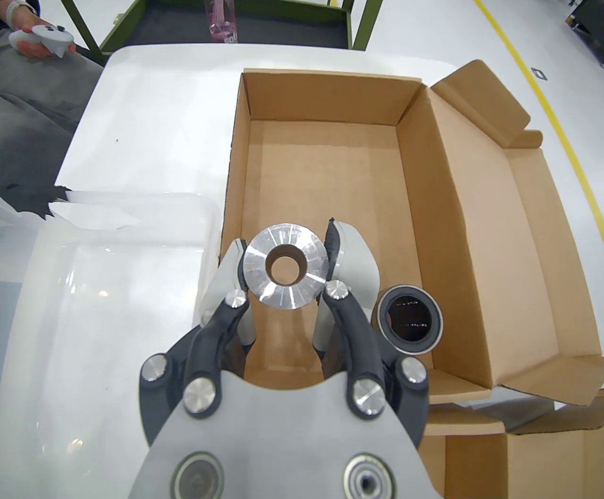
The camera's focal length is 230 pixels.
Q: What is the distance between point x=344, y=308 and point x=400, y=322, measured point to point?
1. 14.0 centimeters
2. 7.9 centimeters
A: 1
Q: What is the distance between point x=194, y=158 and point x=318, y=143, measured point to point?
1. 16.3 centimeters
2. 9.5 centimeters
3. 5.5 centimeters
4. 28.1 centimeters
A: 1
Q: What is the distance between point x=316, y=390 and point x=231, y=283, measured point to point?
1. 5.7 centimeters
2. 3.5 centimeters
3. 14.6 centimeters
4. 9.1 centimeters
A: 1
Q: How far back from the lens is point x=400, y=322?
1. 29.7 centimeters
2. 19.2 centimeters
3. 12.4 centimeters
4. 8.0 centimeters
A: 2
